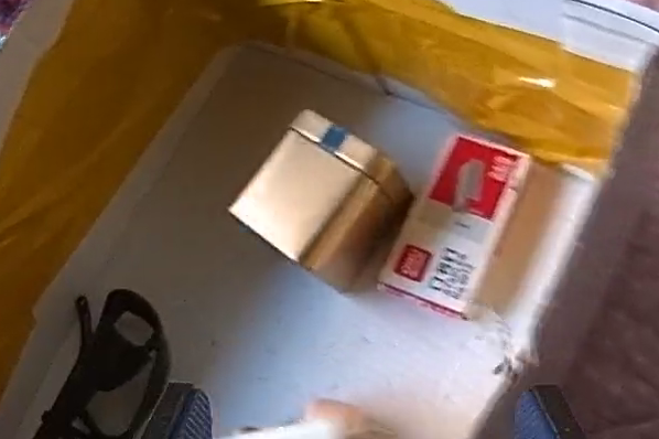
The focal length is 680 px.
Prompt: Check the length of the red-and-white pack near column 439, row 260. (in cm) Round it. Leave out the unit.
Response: 7

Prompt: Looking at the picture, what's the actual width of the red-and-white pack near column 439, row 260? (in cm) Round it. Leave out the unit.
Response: 4

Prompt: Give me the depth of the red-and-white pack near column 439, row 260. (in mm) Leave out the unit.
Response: 262

